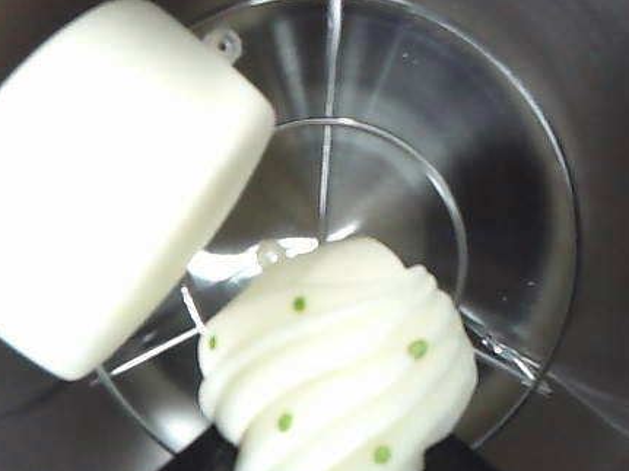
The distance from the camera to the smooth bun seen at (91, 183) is 3.8 inches.
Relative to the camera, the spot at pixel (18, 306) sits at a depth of 4.0 inches.
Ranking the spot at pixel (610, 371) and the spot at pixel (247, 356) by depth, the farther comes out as the spot at pixel (610, 371).
